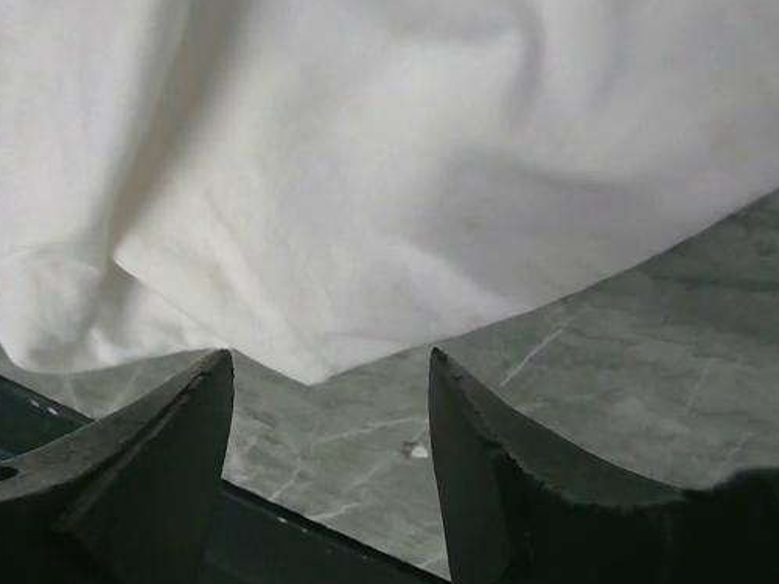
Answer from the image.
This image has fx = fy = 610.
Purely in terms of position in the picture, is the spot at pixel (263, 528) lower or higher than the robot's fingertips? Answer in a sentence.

The spot at pixel (263, 528) is lower in the picture.

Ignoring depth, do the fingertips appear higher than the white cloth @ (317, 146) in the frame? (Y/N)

N.

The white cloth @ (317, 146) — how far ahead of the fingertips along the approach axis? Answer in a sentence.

For the fingertips to be even with the white cloth @ (317, 146), the arm must advance 69 mm.

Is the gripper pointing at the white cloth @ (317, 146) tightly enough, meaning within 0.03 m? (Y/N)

Y

